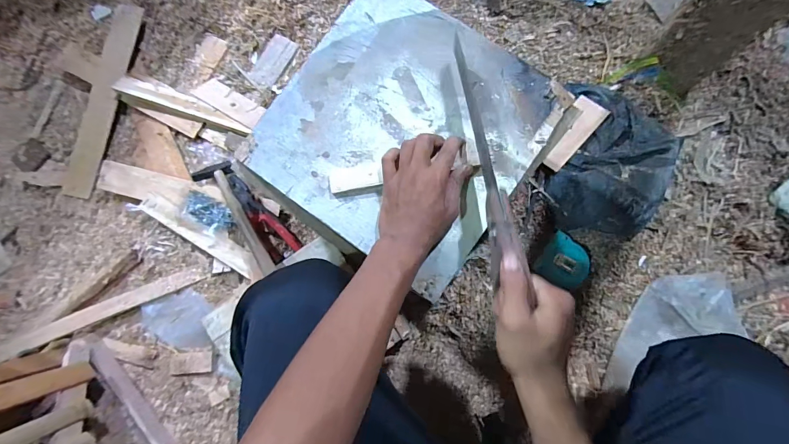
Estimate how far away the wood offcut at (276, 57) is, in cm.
70.0
